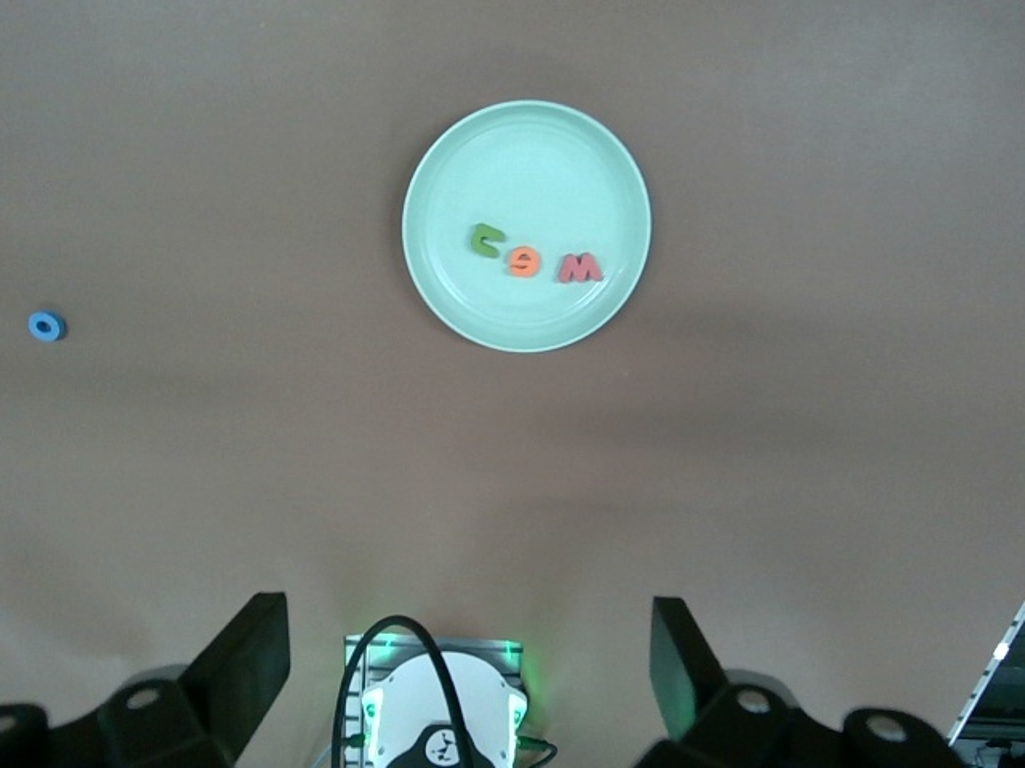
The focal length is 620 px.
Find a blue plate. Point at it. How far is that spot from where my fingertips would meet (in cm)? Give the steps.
Where the fingertips would meet: pixel (475, 611), depth: about 16.4 cm
Blue plate: pixel (535, 172), depth: about 49.5 cm
Forward = object depth - fingertip depth = 49.5 - 16.4 = 33.1 cm
Right of the fingertips: about 2.6 cm
Down from the fingertips: about -23.2 cm
Straight-line distance = sqrt(forward^2 + right^2 + down^2) = sqrt(33.1^2 + 2.6^2 + (-23.2)^2) = 40.5 cm
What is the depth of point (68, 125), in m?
0.469
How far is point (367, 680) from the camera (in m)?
0.699
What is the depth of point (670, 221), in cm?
51.9
